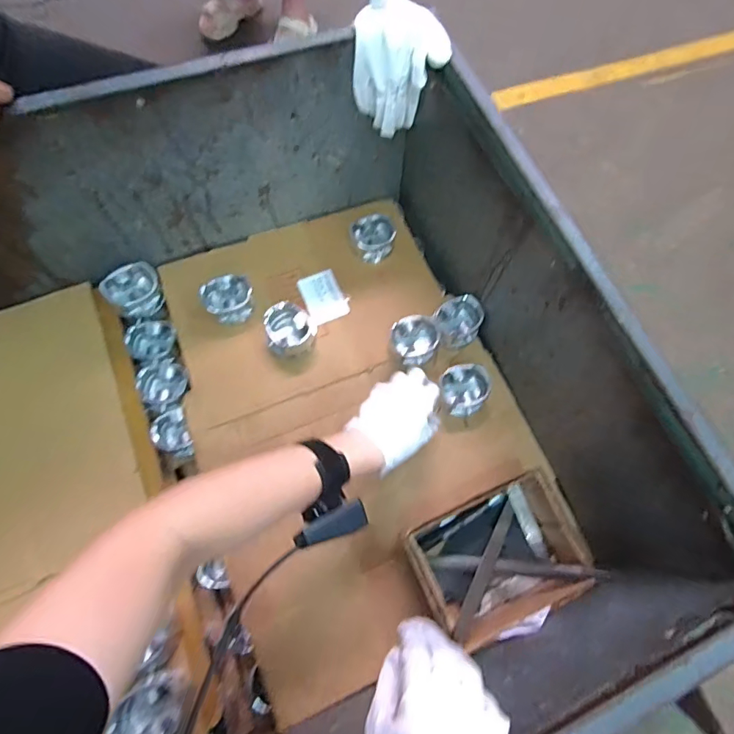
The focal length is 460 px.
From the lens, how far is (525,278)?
55.9 cm

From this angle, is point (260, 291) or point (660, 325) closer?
point (260, 291)

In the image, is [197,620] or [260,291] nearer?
[197,620]

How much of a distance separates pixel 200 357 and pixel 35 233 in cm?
27.2

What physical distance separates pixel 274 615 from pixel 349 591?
0.102m

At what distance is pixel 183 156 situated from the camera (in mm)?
622

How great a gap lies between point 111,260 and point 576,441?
29.87 inches

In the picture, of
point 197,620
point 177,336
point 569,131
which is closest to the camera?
point 197,620

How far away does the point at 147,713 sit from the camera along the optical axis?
54.1 cm

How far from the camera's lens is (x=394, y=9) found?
555 millimetres

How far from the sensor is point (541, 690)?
386 millimetres

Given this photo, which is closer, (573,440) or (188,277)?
(573,440)

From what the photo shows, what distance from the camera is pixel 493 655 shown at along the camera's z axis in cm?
50.6

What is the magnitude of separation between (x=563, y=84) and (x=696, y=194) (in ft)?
2.105

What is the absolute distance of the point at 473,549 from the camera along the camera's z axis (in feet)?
2.005

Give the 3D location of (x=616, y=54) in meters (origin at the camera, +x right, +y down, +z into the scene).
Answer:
(0.920, -1.151, 1.596)

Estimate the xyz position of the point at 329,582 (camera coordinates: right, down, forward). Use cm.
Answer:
(-4.9, 29.4, 63.5)

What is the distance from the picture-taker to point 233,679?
0.636 meters

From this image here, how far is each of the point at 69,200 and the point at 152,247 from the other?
144mm

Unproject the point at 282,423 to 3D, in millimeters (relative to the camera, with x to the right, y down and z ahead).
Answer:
(-126, 86, 705)

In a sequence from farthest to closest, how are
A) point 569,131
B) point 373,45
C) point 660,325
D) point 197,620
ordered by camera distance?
1. point 569,131
2. point 660,325
3. point 197,620
4. point 373,45

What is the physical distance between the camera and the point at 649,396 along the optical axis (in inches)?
16.77

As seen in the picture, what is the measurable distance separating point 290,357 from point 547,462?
43.0cm
